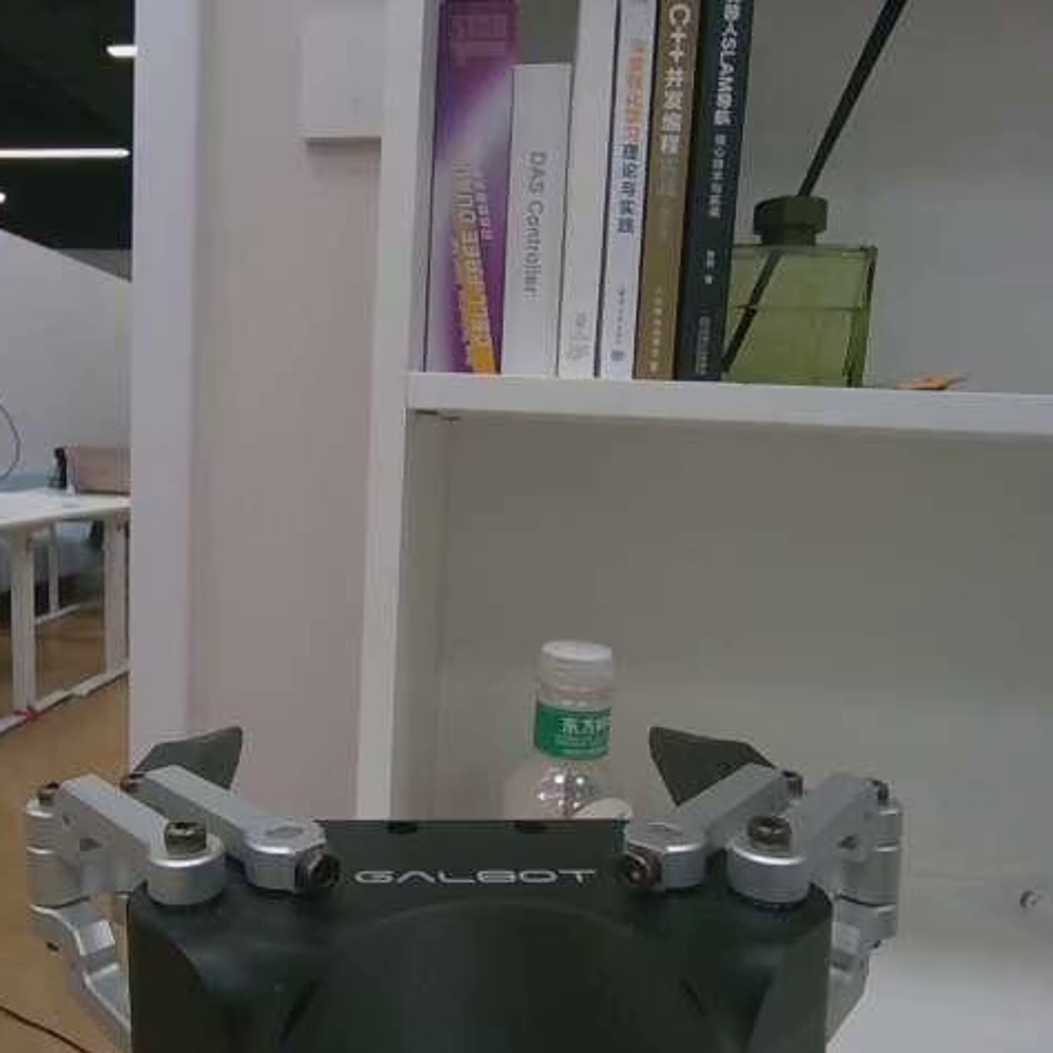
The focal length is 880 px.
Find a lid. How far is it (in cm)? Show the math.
Pixel: (573, 666)
Edge pixels: (539, 667), (612, 667)
Apparent size = 612 - 539 = 73 px
Real size ≈ 3.8 cm
Depth = focal length × real size / apparent size = 880 × 3.8 / 73 = 45.8 cm
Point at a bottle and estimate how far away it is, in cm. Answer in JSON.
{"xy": [559, 781], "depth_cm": 46.2}
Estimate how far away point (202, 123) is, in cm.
67.7
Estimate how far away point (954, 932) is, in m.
0.580
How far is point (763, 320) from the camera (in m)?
0.512
